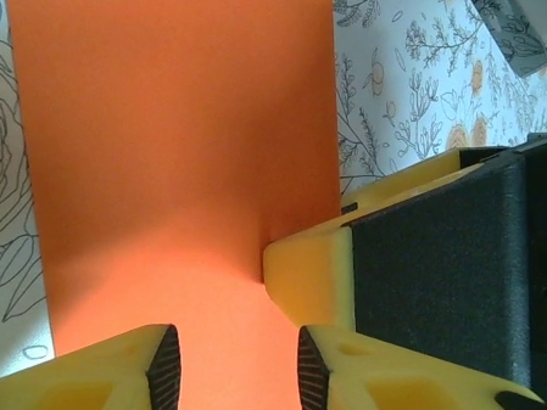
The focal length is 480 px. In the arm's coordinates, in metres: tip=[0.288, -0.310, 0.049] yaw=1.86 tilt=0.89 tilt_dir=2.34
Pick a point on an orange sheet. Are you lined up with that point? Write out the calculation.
Orange sheet: at (166, 85)
Where the gripper would land, going straight down: (139, 306)
Gap right in the picture ≈ 0.009 m
Gap up in the picture ≈ 0.054 m
Picture right, in the arm's axes = (cos(yaw), sin(yaw)) = (cos(1.86), sin(1.86)) = (-0.285, 0.958)
Picture up, in the arm's axes = (-sin(yaw), cos(yaw)) = (-0.958, -0.285)
Move = gap right × picture right + gap up × picture up = 0.009 × (-0.285, 0.958) + 0.054 × (-0.958, -0.285) = (-0.054, -0.007) m
New position = tip + move = (0.288, -0.310) + (-0.054, -0.007) = (0.234, -0.317) m
Distance to move = √((-0.054)² + (-0.007)²) = 0.054 m
Lined up (within 0.02 m)? 0.054 ≥ 0.02, so no
